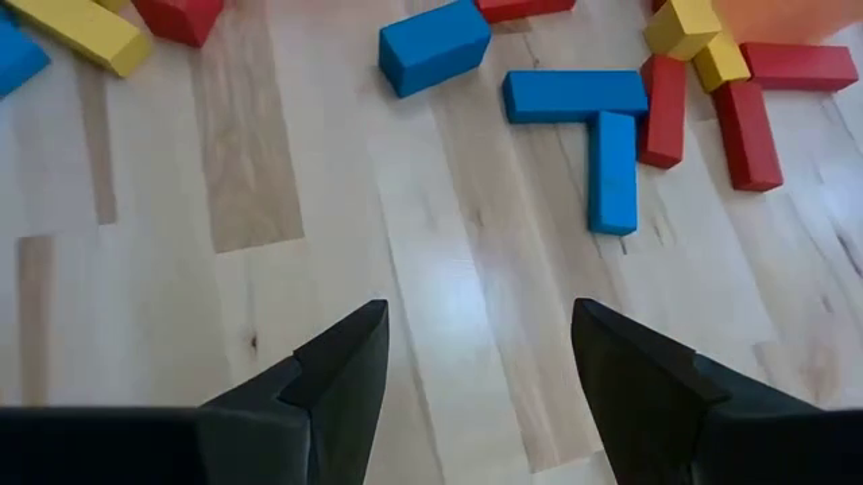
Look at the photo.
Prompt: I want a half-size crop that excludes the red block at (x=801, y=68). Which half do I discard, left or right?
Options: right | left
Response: right

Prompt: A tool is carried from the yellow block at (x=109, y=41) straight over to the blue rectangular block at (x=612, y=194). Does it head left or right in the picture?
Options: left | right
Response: right

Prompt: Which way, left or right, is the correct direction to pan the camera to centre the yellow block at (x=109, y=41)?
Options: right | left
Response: left

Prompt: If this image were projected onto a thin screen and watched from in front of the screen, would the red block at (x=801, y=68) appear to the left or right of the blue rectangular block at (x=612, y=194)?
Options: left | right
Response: right

